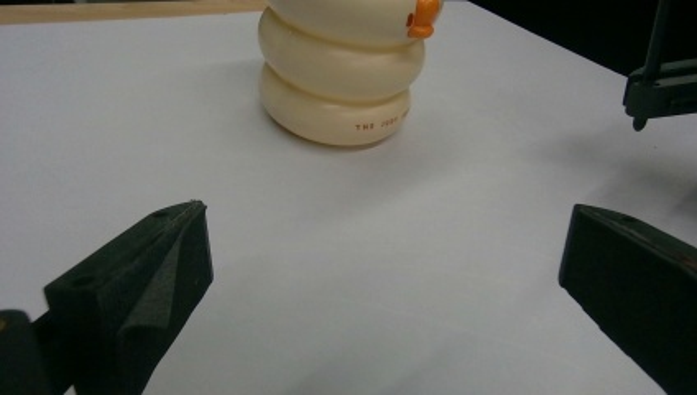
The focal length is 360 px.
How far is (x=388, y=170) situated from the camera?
0.223m

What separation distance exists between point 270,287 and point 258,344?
0.025 meters

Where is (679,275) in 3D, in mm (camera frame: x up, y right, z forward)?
(-14, 58, 62)

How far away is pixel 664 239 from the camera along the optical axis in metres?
0.070

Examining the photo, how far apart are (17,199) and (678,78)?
0.352 m

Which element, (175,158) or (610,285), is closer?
(610,285)

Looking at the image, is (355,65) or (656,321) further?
(355,65)

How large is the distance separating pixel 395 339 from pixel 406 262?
0.040m

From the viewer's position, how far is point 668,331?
0.211 feet

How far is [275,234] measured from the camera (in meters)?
0.173

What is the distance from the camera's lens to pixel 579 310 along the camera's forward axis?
173 mm

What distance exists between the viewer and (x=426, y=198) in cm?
21.1

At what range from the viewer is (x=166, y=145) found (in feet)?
0.667

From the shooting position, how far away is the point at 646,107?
0.216m

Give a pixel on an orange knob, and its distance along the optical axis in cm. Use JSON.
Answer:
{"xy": [423, 18], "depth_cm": 17.7}

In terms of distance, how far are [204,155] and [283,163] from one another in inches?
1.76

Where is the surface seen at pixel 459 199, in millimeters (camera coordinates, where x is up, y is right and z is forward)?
(-1, 67, 215)
